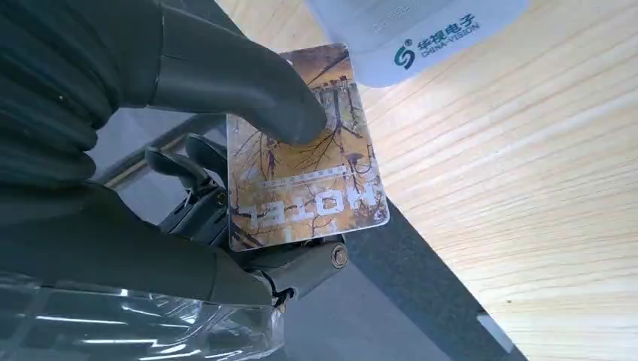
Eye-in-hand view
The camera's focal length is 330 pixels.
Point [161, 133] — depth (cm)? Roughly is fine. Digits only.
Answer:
97
